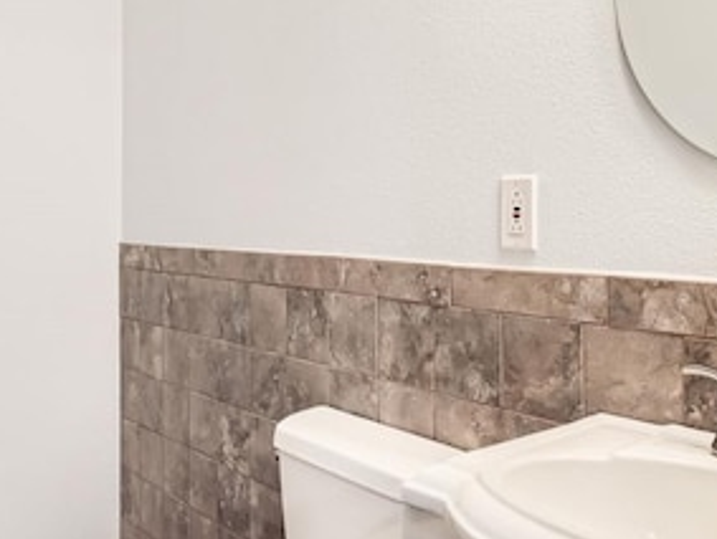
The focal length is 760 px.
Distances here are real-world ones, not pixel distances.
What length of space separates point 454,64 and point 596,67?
0.26 metres

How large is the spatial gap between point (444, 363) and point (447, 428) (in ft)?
0.38

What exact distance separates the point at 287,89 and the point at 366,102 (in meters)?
0.26

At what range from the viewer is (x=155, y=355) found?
219 cm

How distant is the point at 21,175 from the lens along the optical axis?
2.10 meters

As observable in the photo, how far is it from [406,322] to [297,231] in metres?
0.38

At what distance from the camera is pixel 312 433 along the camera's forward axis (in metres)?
1.45

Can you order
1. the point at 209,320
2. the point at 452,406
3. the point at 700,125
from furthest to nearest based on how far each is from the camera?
the point at 209,320
the point at 452,406
the point at 700,125

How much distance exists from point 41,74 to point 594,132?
1.62 metres

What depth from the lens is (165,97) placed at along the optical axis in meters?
2.11

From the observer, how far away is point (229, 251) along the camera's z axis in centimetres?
190

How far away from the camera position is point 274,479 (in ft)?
5.89

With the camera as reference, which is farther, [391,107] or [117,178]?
[117,178]

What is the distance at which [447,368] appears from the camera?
142 cm

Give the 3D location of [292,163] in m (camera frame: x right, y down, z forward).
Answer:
(-0.16, -0.25, 1.73)

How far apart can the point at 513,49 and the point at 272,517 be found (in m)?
1.16

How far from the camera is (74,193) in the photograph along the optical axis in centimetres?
222

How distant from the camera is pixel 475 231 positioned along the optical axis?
138 cm

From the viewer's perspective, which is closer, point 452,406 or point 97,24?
point 452,406

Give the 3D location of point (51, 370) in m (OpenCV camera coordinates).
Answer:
(-0.93, 0.31, 2.20)

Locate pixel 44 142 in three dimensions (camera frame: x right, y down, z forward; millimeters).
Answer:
(-947, -381, 2143)

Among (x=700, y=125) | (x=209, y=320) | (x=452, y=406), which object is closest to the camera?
(x=700, y=125)

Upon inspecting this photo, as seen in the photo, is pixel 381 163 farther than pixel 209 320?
No
